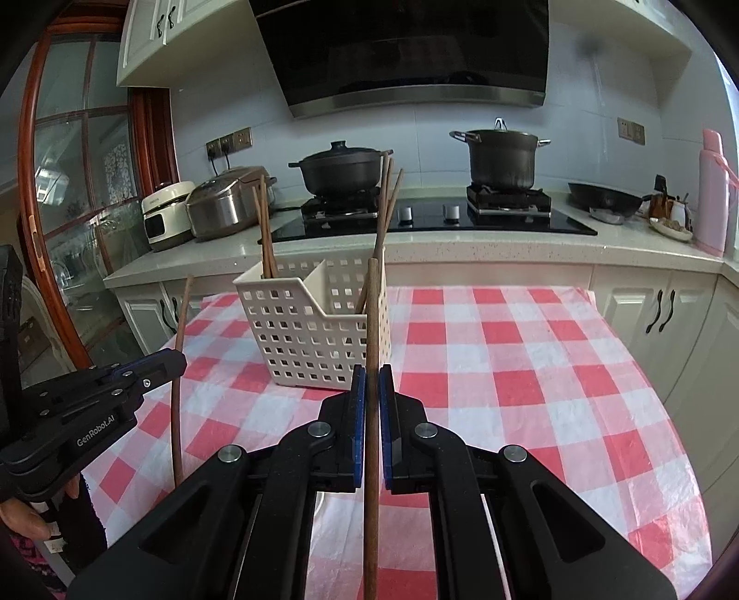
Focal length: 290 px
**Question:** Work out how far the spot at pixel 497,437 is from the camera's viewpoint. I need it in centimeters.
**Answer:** Looks like 23.9 centimeters.

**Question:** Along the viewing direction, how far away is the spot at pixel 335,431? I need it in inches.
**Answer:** Close to 3.1 inches.

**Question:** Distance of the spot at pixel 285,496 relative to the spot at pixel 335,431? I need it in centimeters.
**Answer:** Looks like 2.8 centimeters.

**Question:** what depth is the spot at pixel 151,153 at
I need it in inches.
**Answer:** Somewhere near 38.2 inches.

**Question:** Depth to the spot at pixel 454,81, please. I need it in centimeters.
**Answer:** The depth is 69.1 centimeters.

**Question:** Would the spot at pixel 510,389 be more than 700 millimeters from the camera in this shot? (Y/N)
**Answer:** N

